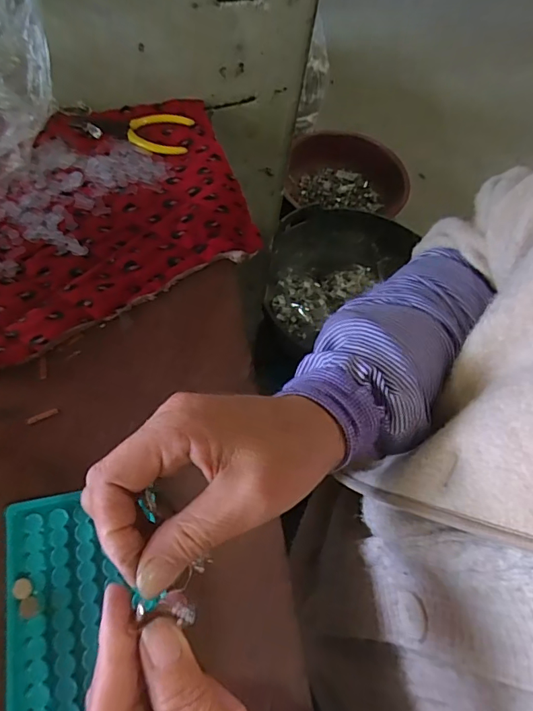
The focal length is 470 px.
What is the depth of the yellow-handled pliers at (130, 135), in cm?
46.7
